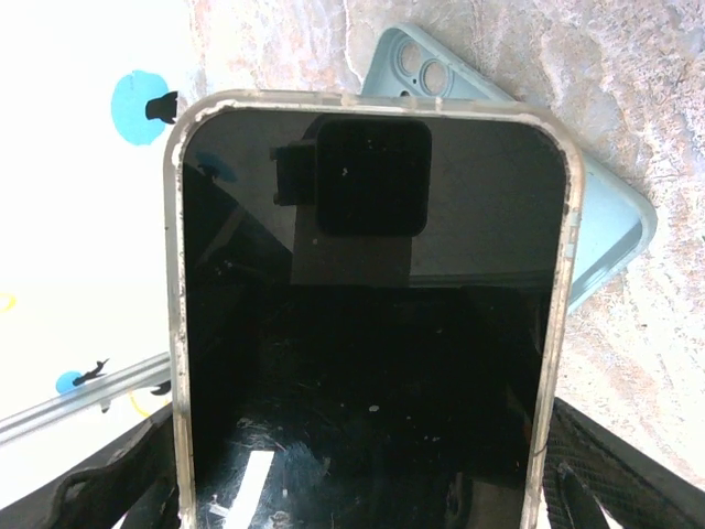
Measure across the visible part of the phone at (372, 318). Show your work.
Real span ≈ 6.9 cm
Endpoints: (187, 315), (547, 321)
Span in the image = sqrt((547 - 187)^2 + (321 - 315)^2) = 360 px
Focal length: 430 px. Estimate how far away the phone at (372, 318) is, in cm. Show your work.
Depth = focal length * real span / span in the image = 430 * 6.9 / 360 = 8.2 cm
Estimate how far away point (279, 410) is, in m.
0.09
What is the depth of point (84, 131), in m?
0.42
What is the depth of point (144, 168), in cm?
50.1
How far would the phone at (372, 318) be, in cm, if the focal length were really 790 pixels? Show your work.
Depth = focal length * real span / span in the image = 790 * 6.9 / 360 = 15.1 cm
